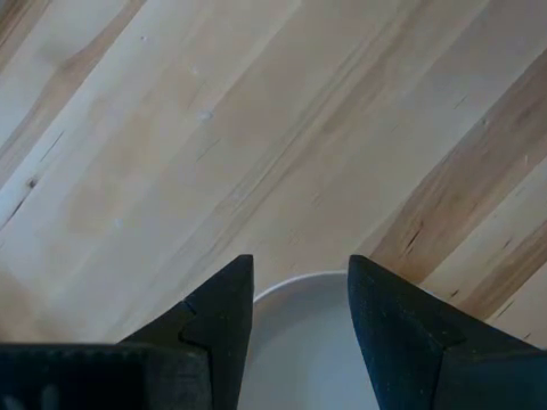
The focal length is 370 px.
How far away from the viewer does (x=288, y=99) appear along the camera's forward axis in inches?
9.67

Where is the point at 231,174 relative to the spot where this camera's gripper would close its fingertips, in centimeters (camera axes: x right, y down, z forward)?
(-3.8, -4.1, 14.2)

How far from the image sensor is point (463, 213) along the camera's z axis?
23.2 cm

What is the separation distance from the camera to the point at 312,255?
245mm

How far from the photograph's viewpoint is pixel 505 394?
4.6 cm

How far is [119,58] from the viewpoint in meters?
0.261

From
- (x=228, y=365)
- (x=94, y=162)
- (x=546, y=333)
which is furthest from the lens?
(x=94, y=162)

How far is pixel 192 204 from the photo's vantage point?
0.840 feet

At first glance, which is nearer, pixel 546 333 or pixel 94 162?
pixel 546 333

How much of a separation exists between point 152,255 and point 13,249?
0.113 m

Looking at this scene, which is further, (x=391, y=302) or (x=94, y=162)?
(x=94, y=162)

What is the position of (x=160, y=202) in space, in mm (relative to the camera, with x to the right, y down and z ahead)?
(-80, -2, 259)

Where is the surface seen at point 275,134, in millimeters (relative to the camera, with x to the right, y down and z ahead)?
(1, -47, 247)

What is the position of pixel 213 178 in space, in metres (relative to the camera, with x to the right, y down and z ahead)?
(-0.041, -0.018, 0.254)

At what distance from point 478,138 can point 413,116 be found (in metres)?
0.042

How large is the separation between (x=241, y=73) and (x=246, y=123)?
3.4cm

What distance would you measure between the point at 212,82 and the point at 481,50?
0.568ft

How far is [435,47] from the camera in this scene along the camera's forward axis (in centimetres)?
23.3

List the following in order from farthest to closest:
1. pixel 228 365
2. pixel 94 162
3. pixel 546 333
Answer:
pixel 94 162 > pixel 546 333 > pixel 228 365

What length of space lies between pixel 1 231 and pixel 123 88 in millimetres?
145

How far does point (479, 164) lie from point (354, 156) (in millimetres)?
77

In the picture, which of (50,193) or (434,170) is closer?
(434,170)

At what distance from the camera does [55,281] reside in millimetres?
271

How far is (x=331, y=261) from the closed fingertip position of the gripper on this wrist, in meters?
0.138

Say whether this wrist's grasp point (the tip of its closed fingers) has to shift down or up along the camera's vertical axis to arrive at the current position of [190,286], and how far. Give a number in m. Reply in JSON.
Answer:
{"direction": "down", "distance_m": 0.037}

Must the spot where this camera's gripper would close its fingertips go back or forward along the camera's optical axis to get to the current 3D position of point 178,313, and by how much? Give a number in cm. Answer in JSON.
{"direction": "back", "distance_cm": 4.1}

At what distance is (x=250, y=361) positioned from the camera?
25.2cm
